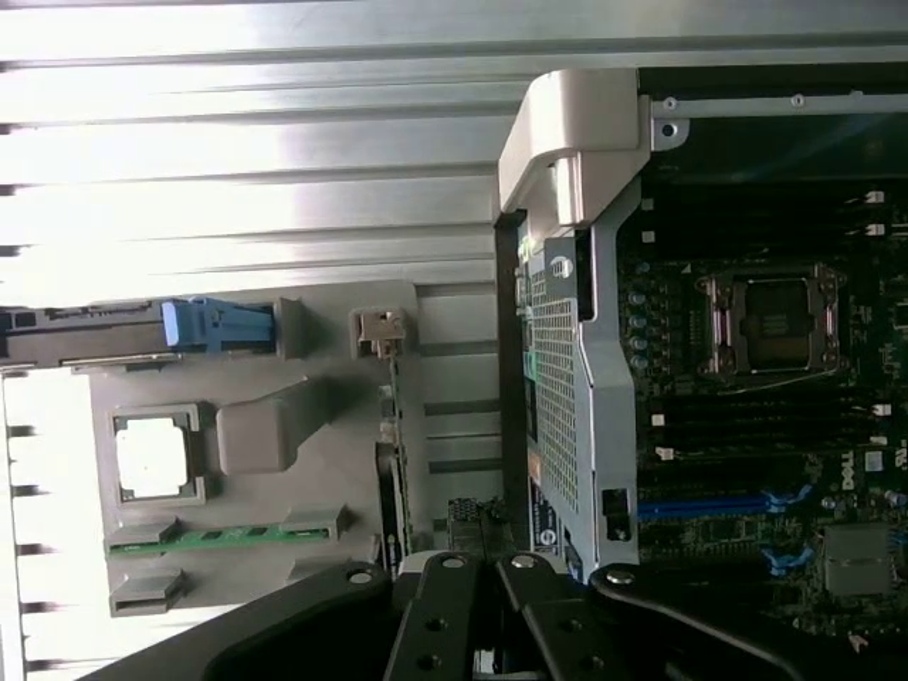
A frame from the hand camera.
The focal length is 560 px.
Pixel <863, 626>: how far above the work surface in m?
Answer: 0.016
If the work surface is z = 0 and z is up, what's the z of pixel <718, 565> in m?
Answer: 0.017
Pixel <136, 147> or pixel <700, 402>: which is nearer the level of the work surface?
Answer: pixel <136, 147>
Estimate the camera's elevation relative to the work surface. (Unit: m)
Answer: 0.376
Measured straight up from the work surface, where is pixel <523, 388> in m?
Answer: 0.016
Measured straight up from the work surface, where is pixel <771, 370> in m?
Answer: 0.021
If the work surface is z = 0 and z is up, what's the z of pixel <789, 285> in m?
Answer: 0.021
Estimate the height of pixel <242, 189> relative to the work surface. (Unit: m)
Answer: 0.000
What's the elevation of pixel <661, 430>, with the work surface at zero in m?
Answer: 0.032
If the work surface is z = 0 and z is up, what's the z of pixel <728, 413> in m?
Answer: 0.021
